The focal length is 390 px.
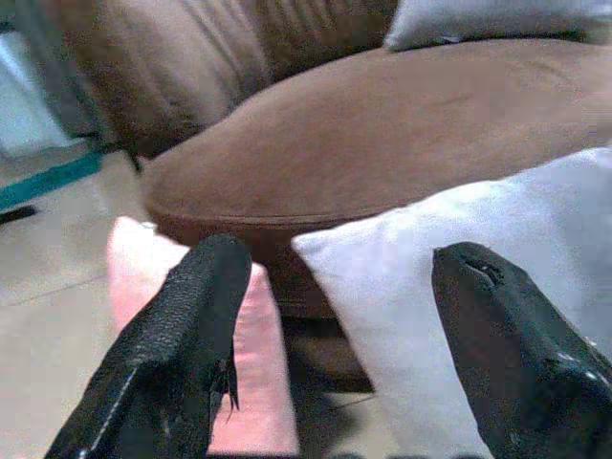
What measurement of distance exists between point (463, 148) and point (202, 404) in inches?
13.79

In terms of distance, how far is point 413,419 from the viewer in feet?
1.077

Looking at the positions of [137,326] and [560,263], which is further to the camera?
[560,263]

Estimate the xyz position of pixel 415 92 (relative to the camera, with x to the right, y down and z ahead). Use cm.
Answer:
(11.6, -15.1, 42.7)

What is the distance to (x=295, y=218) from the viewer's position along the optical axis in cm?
37.2

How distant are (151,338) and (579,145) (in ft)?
1.350

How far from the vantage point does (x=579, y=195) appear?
0.297 meters

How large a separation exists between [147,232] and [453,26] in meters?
0.480

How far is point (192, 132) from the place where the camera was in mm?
573

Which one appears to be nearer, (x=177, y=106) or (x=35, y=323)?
(x=177, y=106)

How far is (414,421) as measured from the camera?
32.8 centimetres

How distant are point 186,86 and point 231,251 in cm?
53.9

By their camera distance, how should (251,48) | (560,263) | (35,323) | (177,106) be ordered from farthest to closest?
(35,323)
(251,48)
(177,106)
(560,263)

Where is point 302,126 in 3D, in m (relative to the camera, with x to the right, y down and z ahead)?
(-0.008, -0.115, 0.433)

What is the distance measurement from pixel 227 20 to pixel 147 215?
0.386m

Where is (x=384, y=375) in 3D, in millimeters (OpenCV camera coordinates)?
(63, 121, 326)

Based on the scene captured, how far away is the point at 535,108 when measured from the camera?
14.73 inches

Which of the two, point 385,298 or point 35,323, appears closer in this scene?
point 385,298

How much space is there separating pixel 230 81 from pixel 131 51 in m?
0.197

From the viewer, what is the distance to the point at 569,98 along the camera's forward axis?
0.376m

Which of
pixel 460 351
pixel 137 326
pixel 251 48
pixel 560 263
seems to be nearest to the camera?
pixel 137 326

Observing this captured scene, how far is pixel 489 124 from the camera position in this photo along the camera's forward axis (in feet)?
1.215

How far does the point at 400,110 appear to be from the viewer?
1.335ft
